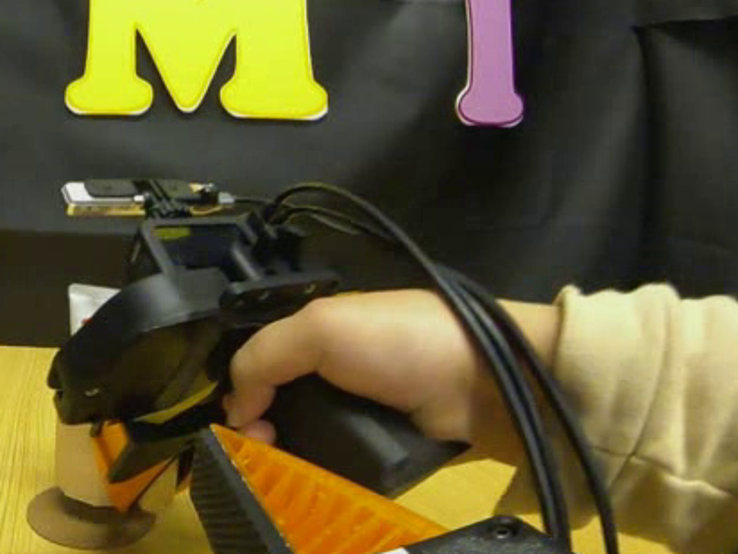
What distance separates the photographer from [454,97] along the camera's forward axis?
33.37 inches

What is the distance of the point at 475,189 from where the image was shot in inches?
35.14

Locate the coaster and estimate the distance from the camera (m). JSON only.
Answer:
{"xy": [83, 519], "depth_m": 0.339}

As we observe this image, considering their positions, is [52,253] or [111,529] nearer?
[111,529]

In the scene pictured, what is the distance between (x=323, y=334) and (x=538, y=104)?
867mm

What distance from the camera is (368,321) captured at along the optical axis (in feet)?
0.649

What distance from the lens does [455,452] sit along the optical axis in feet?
0.670

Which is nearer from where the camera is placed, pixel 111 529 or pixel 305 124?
pixel 111 529

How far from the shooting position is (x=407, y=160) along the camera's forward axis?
0.824 m

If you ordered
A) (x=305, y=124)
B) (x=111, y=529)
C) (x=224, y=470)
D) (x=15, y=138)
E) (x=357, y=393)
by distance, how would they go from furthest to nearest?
(x=305, y=124)
(x=15, y=138)
(x=111, y=529)
(x=357, y=393)
(x=224, y=470)

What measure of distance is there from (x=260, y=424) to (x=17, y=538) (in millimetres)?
242

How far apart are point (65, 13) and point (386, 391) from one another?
0.668 m

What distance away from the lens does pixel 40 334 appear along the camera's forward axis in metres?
0.658

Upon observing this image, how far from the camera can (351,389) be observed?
202mm

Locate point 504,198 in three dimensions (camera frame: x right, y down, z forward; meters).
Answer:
(0.231, -0.130, 0.924)

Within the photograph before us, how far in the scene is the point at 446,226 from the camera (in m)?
0.880

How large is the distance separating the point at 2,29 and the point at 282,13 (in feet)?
1.232

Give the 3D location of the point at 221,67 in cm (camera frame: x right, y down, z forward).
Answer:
(-17.4, -30.6, 68.1)
